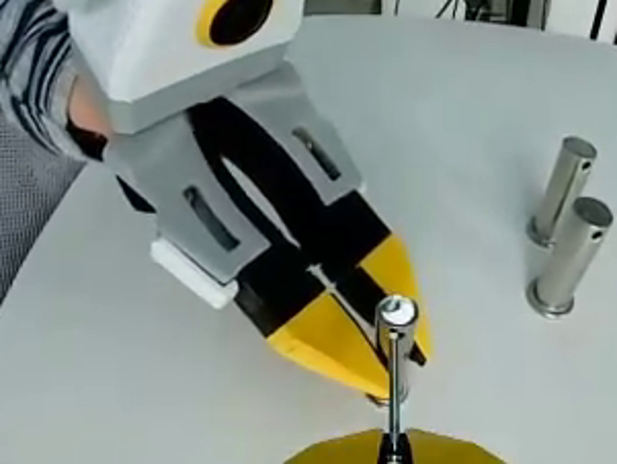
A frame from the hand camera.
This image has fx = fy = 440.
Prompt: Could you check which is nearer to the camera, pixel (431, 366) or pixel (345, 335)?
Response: pixel (345, 335)

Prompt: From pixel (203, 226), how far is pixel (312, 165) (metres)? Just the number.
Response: 0.048

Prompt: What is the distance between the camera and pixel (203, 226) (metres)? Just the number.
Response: 0.139

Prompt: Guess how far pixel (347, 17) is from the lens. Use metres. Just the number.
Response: 0.515

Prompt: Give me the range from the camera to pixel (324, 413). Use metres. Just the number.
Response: 0.172

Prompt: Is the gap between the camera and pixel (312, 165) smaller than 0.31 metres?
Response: yes

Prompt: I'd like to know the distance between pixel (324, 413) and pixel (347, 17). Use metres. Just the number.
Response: 0.495

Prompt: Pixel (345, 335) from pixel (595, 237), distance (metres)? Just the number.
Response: 0.114

